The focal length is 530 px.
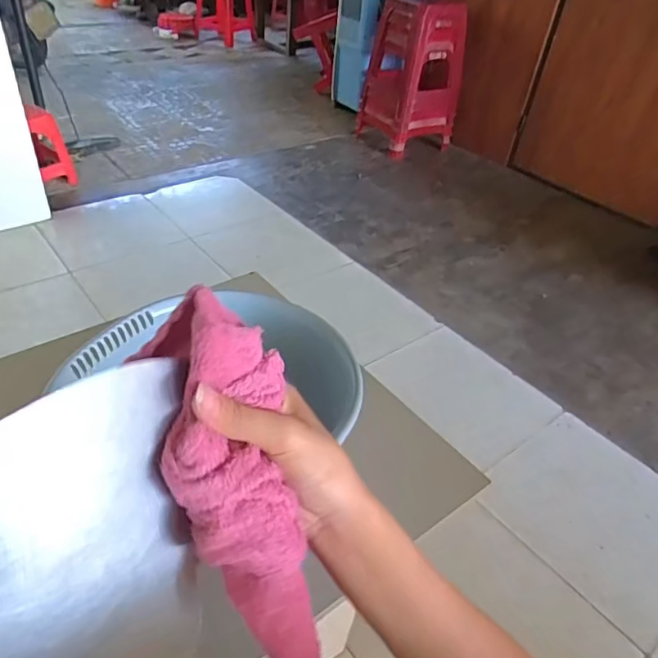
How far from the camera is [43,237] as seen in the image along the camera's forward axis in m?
1.72

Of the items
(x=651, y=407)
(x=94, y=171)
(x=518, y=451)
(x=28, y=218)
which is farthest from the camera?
(x=94, y=171)

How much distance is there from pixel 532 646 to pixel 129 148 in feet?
7.53

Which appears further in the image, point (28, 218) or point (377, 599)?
point (28, 218)

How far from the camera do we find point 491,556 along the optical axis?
1.07 metres

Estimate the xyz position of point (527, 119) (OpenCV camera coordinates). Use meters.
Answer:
(0.863, -0.913, 2.374)

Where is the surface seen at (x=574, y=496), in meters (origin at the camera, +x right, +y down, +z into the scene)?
(0.506, 0.347, 1.109)

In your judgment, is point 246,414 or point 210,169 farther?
point 210,169

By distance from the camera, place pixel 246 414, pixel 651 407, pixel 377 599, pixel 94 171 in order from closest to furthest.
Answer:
1. pixel 246 414
2. pixel 377 599
3. pixel 651 407
4. pixel 94 171

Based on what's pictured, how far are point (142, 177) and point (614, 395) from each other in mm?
1879

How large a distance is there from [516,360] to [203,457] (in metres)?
1.39

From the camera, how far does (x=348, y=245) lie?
5.834 feet

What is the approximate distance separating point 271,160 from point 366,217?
65.3 centimetres

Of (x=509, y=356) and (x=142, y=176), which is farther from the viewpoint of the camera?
(x=142, y=176)

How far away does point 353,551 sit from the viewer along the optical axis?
0.937 feet

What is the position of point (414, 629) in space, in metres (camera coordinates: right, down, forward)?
(0.048, 0.170, 0.297)

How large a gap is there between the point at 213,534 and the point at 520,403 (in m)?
1.19

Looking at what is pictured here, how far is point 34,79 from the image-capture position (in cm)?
201.8

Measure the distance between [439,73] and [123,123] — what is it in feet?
4.84

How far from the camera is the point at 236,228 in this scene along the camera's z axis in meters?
1.85

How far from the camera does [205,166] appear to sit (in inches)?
91.24

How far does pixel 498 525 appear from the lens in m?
1.07

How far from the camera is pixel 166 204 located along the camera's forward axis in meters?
1.92
